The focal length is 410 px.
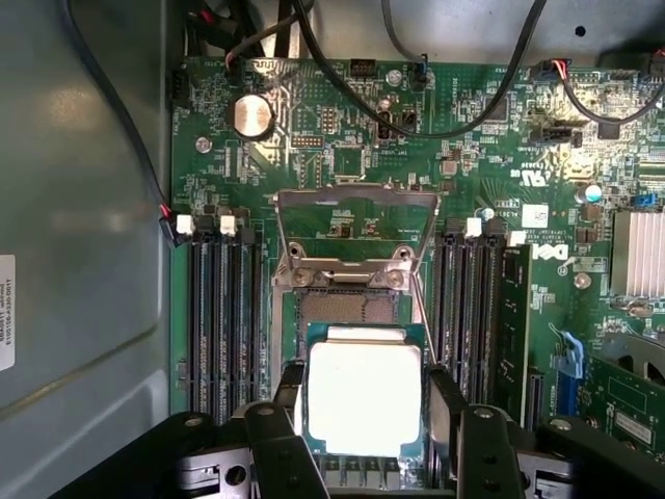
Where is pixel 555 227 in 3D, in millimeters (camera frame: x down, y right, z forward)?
(-14, 114, 208)

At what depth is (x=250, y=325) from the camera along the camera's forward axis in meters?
0.205

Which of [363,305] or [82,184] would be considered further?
[363,305]

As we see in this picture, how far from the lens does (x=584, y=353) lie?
7.79 inches

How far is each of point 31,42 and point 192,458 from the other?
0.390ft

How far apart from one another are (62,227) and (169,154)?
88 millimetres

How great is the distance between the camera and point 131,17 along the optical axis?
0.166 m

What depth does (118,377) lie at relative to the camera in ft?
0.544

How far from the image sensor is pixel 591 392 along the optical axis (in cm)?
19.0

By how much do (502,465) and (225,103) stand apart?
192 mm

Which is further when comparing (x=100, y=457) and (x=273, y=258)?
(x=273, y=258)

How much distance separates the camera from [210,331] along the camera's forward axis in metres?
0.205

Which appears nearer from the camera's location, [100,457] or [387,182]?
[100,457]

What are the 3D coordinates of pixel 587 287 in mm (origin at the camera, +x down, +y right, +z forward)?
(17, 132, 210)

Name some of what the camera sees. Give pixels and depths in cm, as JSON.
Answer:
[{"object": "dark motherboard socket", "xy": [348, 304], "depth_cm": 20.5}, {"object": "cpu", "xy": [364, 408], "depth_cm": 14.1}]

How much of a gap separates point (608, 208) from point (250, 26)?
0.680 feet

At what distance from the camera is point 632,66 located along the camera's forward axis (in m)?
0.217

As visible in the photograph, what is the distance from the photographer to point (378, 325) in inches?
6.06
